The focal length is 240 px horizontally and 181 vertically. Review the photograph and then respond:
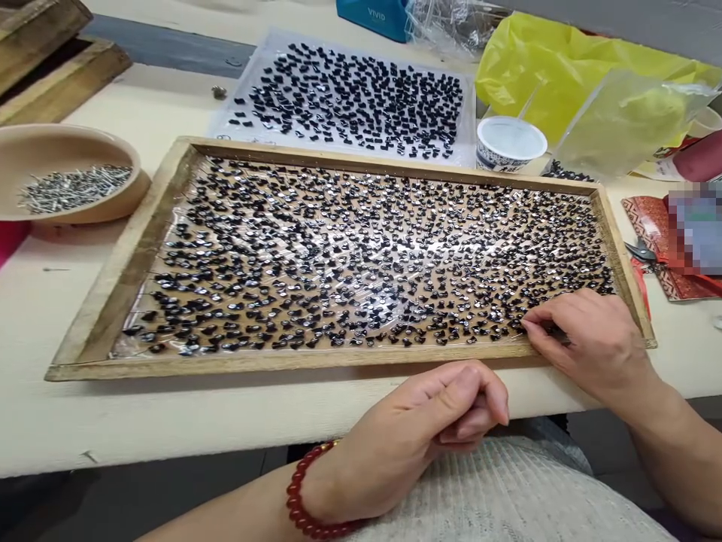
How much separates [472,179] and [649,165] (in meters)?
0.339

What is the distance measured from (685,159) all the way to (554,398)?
54.6 centimetres

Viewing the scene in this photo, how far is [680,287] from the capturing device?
17.3 cm

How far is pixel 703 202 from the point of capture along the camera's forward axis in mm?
188

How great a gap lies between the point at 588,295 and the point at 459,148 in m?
0.288

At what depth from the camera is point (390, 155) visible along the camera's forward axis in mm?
292

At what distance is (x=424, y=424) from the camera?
12.4cm

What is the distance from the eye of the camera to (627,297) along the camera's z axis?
180 mm

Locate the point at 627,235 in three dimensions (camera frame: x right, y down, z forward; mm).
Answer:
(354, -66, 219)

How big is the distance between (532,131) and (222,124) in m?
0.347

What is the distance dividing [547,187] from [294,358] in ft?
1.170

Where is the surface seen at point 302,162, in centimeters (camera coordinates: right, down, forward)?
(-5.3, -15.0, 28.7)

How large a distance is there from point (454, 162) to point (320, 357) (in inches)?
12.40

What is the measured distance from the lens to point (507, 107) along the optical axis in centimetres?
27.6

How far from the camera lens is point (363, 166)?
0.273 metres

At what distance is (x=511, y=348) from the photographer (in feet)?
0.592

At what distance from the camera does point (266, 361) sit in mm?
213

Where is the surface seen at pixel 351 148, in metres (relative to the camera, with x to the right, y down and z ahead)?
(-0.007, -0.191, 0.305)
